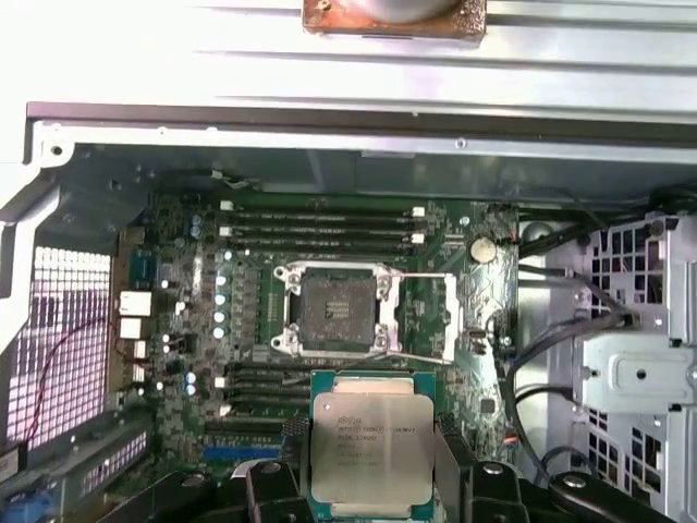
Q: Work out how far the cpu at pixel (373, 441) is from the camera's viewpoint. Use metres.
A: Its depth is about 0.152 metres.
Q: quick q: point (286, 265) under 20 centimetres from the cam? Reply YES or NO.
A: NO
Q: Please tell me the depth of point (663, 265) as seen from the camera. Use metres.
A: The camera is 0.269 metres from point (663, 265).
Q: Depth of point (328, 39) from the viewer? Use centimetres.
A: Roughly 37.5 centimetres.
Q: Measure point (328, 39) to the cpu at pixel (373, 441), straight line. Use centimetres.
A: My estimate is 34.3 centimetres.
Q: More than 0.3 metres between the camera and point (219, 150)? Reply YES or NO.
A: NO
